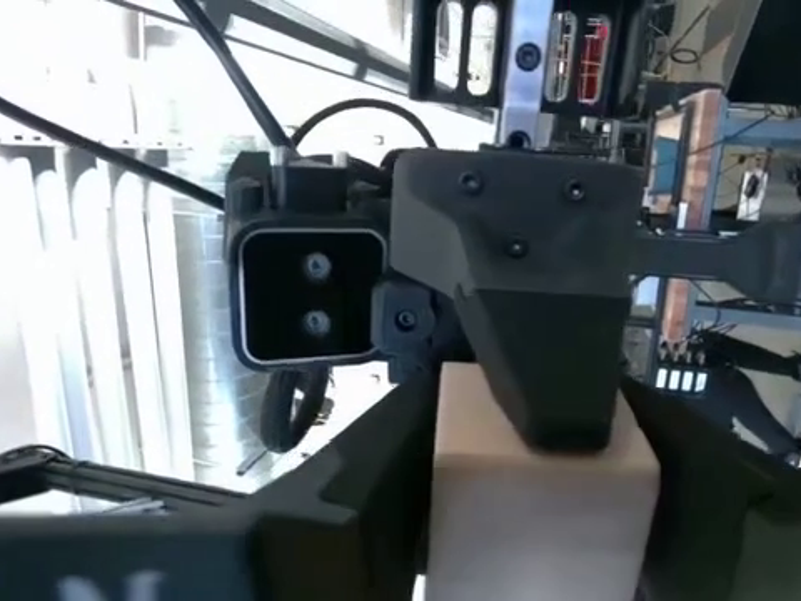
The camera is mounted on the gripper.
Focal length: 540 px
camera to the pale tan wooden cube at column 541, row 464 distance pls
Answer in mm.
74 mm.

